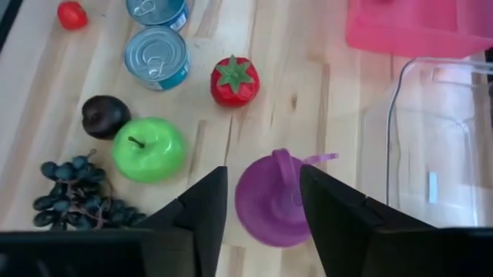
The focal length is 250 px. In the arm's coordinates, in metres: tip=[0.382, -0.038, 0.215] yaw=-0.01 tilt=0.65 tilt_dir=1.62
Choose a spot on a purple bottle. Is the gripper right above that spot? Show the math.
Purple bottle: at (267, 196)
Spot straight below the gripper: (265, 187)
Offset right in the picture ≈ 0.001 m
Offset up in the picture ≈ -0.005 m
Picture right, in the arm's axes = (cos(yaw), sin(yaw)) = (cos(-0.01), sin(-0.01)) = (1.000, -0.010)
Picture up, in the arm's axes = (-sin(yaw), cos(yaw)) = (0.010, 1.000)
Move = offset right · picture right + offset up · picture up = 0.001 · (1.000, -0.010) + (-0.005) · (0.010, 1.000) = (0.001, -0.005) m
New position = tip + move = (0.382, -0.038) + (0.001, -0.005) = (0.383, -0.043) m
Distance to move = √(0.001² + (-0.005)²) = 0.005 m
Lined up (within 0.02 m)? 0.005 < 0.02, so yes
